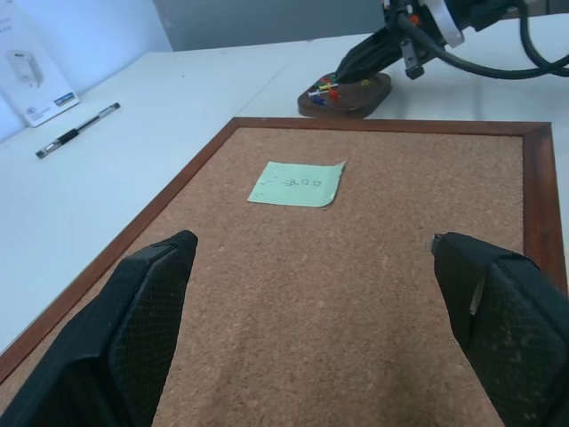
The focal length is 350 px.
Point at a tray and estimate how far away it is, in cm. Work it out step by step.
Pixel: (355, 97)
Edge pixels: (300, 95), (388, 95)
Size in pixels = 388 - 300 = 88 px
True size ≈ 9.6 cm
Depth = focal length · true size / size in pixels = 350 · 9.6 / 88 = 38.2 cm
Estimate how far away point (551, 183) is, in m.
0.222
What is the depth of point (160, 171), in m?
0.371
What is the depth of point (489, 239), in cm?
20.1
